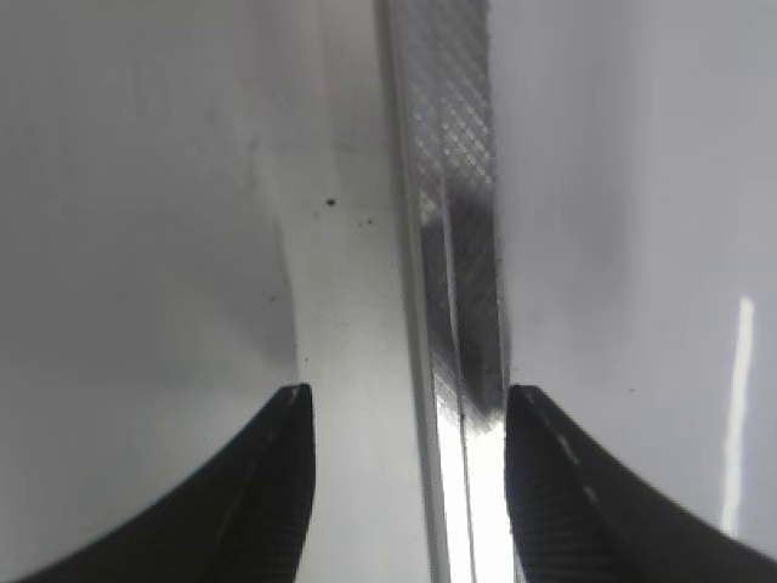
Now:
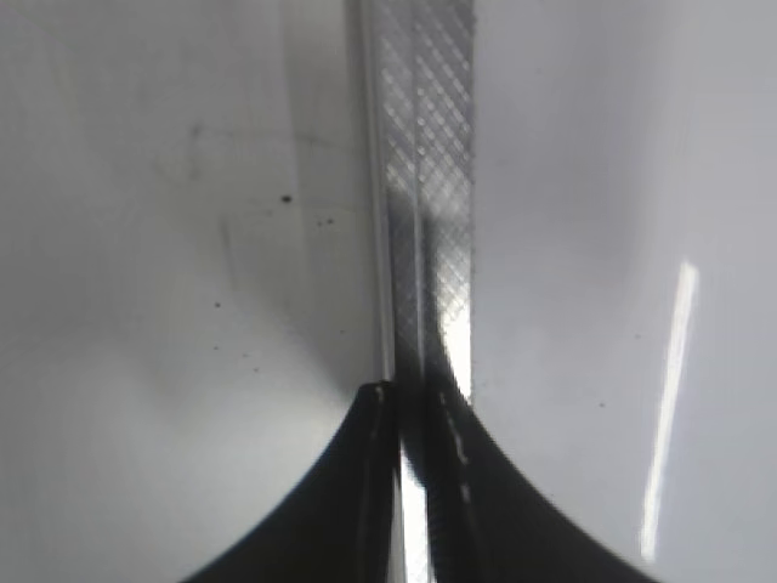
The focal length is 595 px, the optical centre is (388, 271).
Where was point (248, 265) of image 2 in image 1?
[297, 264]
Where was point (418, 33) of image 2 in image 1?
[439, 50]
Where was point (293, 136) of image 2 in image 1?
[334, 146]
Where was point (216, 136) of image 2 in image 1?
[268, 149]
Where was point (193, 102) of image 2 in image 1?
[249, 121]
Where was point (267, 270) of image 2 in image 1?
[314, 268]
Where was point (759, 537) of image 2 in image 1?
out of view
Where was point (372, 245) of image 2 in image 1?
[407, 242]
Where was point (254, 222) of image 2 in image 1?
[302, 225]
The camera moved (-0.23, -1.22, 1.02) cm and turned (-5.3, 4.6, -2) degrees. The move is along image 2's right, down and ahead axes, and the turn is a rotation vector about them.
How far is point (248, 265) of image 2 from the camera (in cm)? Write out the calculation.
Same point in image 1: (297, 264)
Lens distortion: small
Without the rotation = (297, 264) rotated by (5.3, -4.6, 2) degrees = (248, 204)
Shift in y = 204 - 265 = -61 px
Pixels from centre = 204 - 271 = -67 px
Depth = (focal length * move down - pixels from centre * move ahead) / shift = (595 * (-1.22) - (-67) * 1.02) / (-61) = (-725.9 - (-68.34)) / (-61) = -657.56 / (-61) = 10.8 cm
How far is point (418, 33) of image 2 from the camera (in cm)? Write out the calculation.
Same point in image 1: (439, 50)
Lens distortion: small
Without the rotation = (439, 50) rotated by (5.3, -4.6, 2) degrees = (401, -13)
Shift in y = -13 - 33 = -46 px
Pixels from centre = -13 - 271 = -284 px
Depth = (focal length * move down - pixels from centre * move ahead) / shift = (595 * (-1.22) - (-284) * 1.02) / (-46) = (-725.9 - (-289.68)) / (-46) = -436.22 / (-46) = 9.5 cm
